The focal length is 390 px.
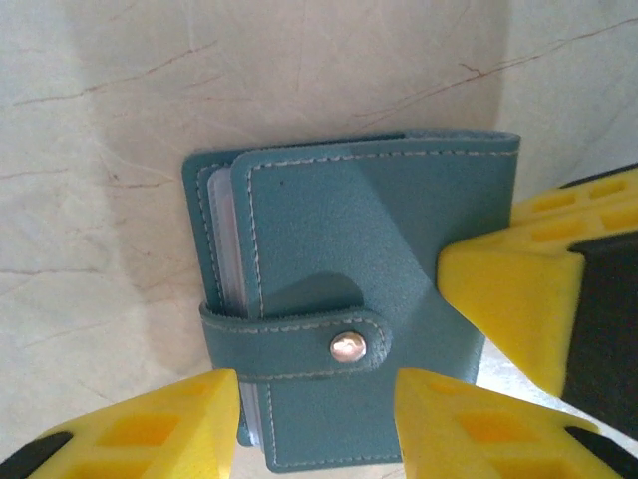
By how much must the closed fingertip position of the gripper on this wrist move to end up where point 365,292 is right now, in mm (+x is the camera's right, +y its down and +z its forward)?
(13, -22, 10)

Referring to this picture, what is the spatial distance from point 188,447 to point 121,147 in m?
0.07

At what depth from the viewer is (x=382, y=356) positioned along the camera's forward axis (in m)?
0.11

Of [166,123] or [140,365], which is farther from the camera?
[140,365]

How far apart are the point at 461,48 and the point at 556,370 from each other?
0.08 meters

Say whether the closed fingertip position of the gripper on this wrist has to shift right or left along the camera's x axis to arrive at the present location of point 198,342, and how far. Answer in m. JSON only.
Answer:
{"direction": "left", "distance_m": 0.036}

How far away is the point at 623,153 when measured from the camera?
129 millimetres

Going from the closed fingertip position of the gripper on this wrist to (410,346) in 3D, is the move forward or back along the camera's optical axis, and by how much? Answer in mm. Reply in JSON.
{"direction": "forward", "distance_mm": 20}

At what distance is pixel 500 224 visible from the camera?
0.10m

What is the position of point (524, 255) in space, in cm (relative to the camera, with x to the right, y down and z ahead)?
(4.5, 0.3, 8.2)

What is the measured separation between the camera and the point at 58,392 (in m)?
0.11

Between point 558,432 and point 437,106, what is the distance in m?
0.08

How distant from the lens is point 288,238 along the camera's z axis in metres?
0.09

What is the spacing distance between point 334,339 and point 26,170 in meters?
0.08

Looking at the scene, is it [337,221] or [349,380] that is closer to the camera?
[337,221]

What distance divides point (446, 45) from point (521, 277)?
6.1 cm

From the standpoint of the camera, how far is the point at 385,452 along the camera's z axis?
0.12 meters

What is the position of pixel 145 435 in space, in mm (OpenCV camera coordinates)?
(-31, 36, 71)

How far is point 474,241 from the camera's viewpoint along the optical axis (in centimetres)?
9.9

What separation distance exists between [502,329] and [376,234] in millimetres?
37

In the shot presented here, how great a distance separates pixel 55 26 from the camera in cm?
7.8

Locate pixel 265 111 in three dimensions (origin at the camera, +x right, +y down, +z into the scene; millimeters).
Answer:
(-12, -32, 96)

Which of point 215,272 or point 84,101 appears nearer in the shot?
point 84,101

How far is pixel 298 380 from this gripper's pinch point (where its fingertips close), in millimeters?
17

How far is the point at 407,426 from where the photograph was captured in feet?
0.27
